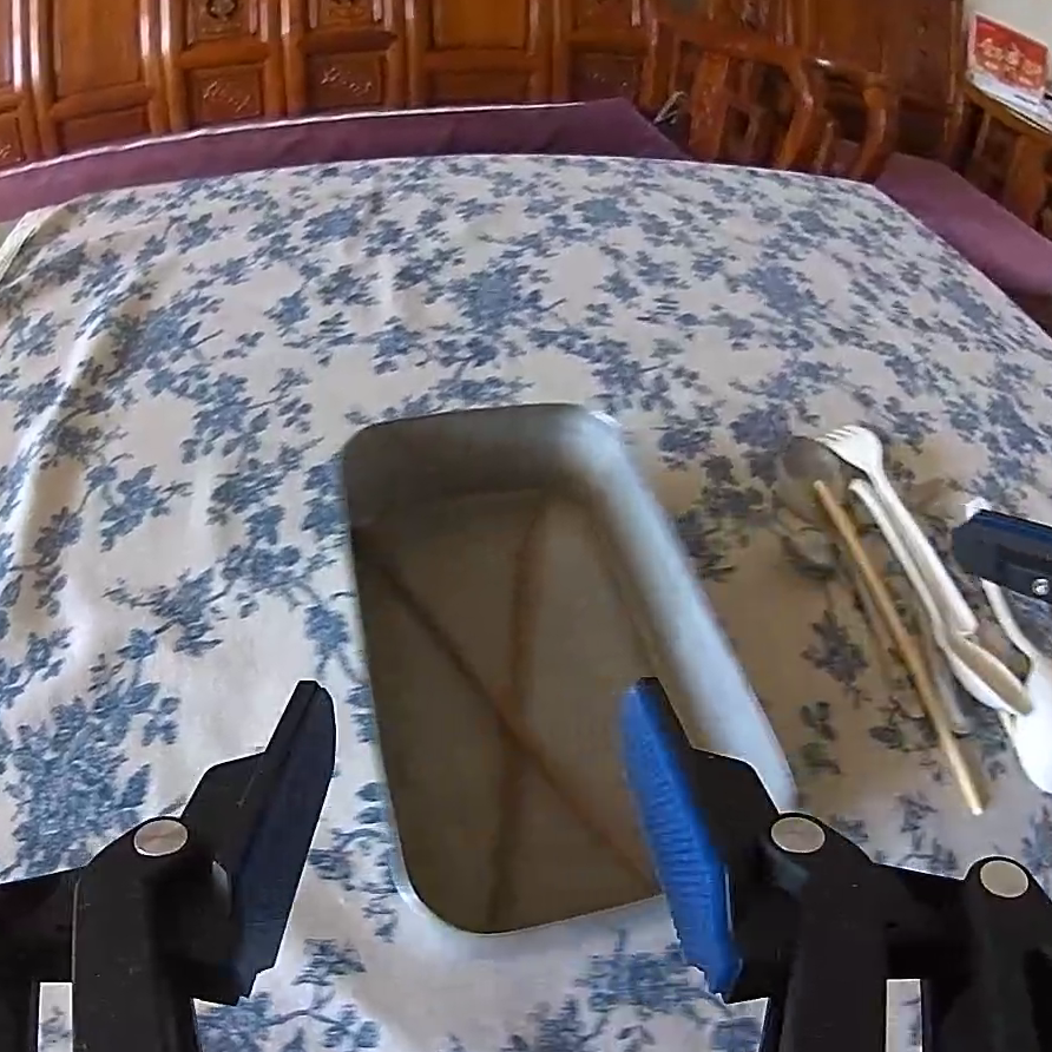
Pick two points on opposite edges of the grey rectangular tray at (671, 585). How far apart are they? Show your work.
Real span ≈ 13.3 cm
Opposite edges: (370, 691), (720, 628)
Apparent span = √((720 − 370)² + (691 − 628)²) = 356 px
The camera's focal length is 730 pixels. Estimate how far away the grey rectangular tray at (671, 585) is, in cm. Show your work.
Depth = focal length × real span / apparent span = 730 × 13.3 / 356 = 27.3 cm
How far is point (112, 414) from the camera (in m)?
0.380
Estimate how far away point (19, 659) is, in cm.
26.8
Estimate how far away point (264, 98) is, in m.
1.098
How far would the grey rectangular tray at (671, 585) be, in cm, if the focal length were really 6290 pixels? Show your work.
Depth = focal length × real span / apparent span = 6290 × 13.3 / 356 = 235.0 cm
